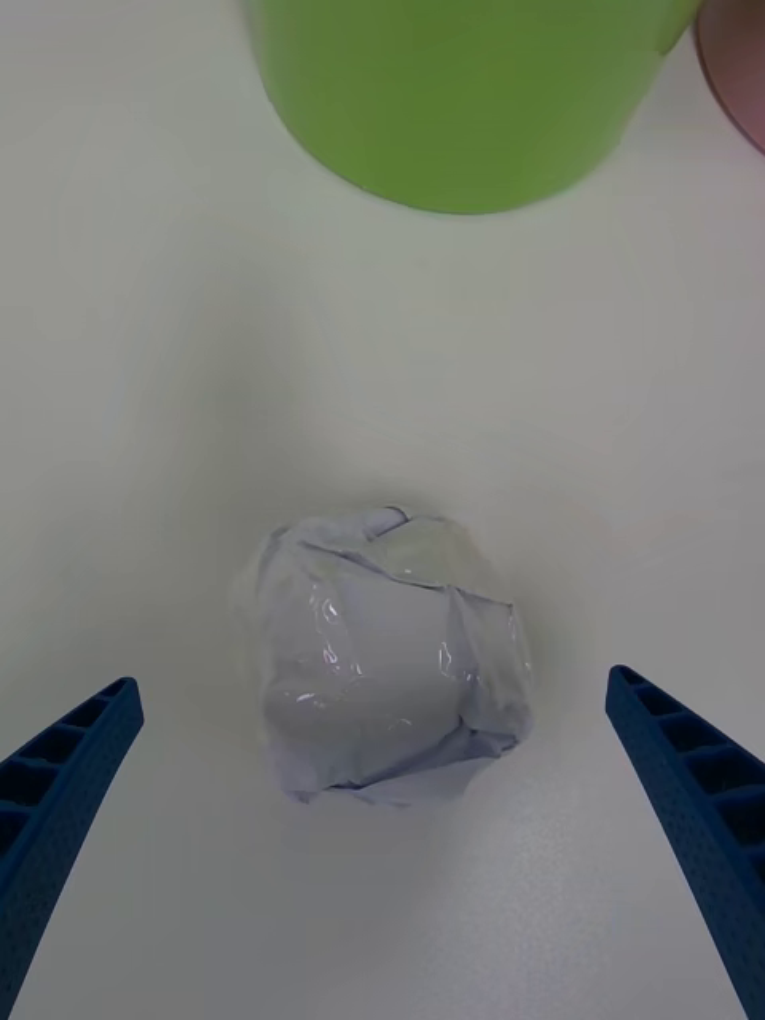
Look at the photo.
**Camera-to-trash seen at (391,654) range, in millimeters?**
roughly 132 mm

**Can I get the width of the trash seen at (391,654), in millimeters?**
roughly 61 mm

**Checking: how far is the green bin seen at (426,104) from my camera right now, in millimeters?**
roughly 185 mm

